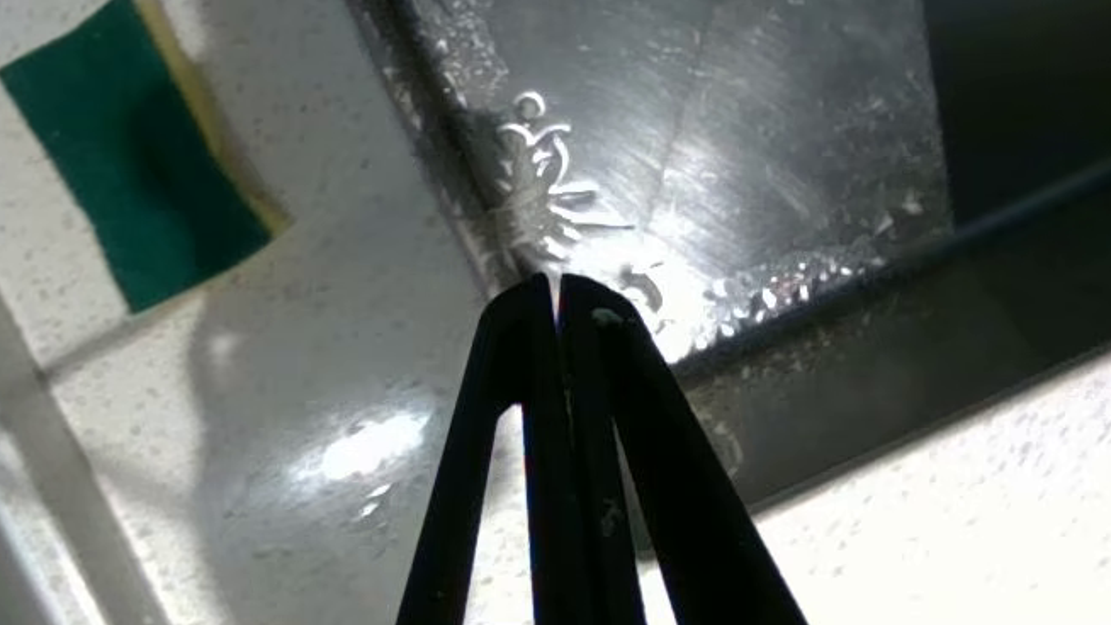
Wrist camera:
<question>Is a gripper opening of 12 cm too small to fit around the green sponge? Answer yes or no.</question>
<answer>No</answer>
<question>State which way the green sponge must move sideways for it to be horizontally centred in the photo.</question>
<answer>Right</answer>
